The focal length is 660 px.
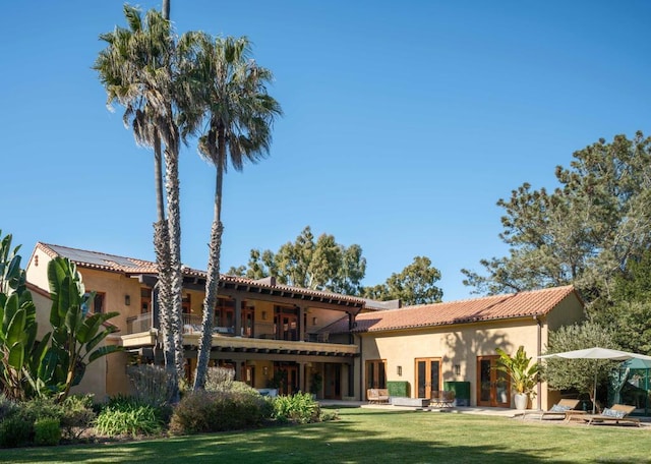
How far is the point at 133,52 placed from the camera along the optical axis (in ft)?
71.4

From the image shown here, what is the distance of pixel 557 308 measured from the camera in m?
26.9

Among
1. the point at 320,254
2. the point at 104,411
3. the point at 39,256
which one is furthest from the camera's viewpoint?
the point at 320,254

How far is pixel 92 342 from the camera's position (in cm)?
1945

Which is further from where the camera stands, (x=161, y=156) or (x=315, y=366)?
(x=315, y=366)

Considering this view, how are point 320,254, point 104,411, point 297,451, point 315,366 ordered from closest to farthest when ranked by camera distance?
point 297,451 → point 104,411 → point 315,366 → point 320,254

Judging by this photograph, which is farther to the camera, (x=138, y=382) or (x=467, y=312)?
(x=467, y=312)

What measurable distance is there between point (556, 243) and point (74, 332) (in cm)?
2919

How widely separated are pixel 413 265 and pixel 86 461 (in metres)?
53.7

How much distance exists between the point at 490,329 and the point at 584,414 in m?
7.72

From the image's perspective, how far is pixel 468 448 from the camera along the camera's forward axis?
46.9ft

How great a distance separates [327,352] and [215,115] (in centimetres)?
1576

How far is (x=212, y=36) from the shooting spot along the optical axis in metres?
23.0

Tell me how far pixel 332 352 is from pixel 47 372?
59.3ft

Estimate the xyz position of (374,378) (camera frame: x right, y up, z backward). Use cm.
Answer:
(258, -763, -3453)

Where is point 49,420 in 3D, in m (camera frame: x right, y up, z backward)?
(-6.28, -4.29, -15.02)

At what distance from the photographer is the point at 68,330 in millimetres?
18875

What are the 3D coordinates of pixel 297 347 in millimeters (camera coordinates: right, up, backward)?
(-1386, -5719, -32719)

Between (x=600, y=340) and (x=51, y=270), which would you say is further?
(x=600, y=340)

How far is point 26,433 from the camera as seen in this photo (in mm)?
14938

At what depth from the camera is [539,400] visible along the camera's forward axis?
2603 cm

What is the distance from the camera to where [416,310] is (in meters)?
34.7

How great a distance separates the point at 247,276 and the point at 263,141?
139 ft
